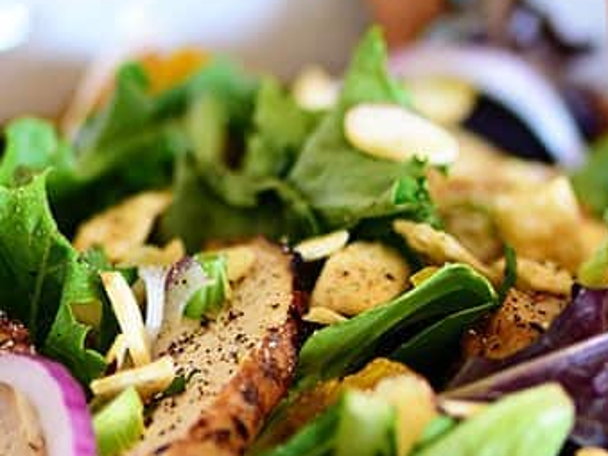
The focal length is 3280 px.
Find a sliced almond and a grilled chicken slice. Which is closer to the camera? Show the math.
Sliced almond: at (399, 133), depth ≈ 60.1 cm
Grilled chicken slice: at (208, 403), depth ≈ 48.0 cm
Depths: 48.0 < 60.1
Closer to the camera: grilled chicken slice
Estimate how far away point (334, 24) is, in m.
0.743
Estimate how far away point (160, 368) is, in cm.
50.6
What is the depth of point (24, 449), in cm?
47.6
